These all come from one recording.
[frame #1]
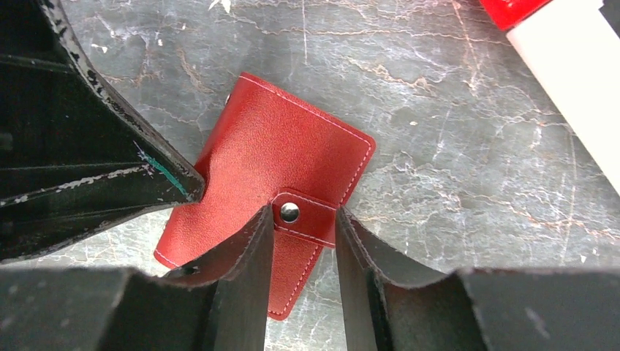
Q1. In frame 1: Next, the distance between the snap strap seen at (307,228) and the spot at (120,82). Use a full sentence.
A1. distance from the snap strap seen at (307,228) to the spot at (120,82) is roughly 0.131 m

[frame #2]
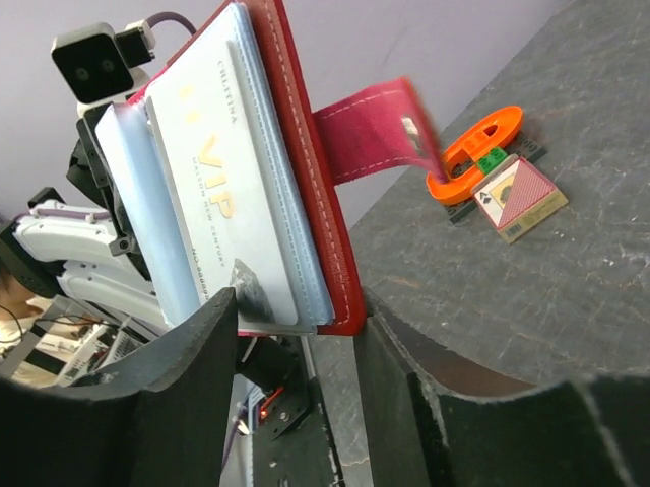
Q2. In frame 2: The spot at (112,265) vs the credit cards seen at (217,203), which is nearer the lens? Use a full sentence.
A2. Checking the spot at (112,265) against the credit cards seen at (217,203), the one with less depth is the credit cards seen at (217,203).

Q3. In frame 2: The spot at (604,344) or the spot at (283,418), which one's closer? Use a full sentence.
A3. Of the spot at (283,418) and the spot at (604,344), the camera is closer to the spot at (604,344).

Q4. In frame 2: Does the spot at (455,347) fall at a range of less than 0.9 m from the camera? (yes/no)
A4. Yes

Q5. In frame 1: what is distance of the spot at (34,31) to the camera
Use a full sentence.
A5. Judging by eye, the spot at (34,31) is 0.078 m from the camera.

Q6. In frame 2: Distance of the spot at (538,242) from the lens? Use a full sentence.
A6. Relative to the camera, the spot at (538,242) sits at a depth of 0.414 m.

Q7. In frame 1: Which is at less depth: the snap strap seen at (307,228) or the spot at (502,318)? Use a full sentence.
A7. Of the snap strap seen at (307,228) and the spot at (502,318), nearest the camera position is the spot at (502,318).

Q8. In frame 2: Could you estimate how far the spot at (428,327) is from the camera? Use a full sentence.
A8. The camera is separated from the spot at (428,327) by 0.451 m.

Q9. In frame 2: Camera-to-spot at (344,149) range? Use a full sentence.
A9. The spot at (344,149) appears at a camera distance of 0.121 m.

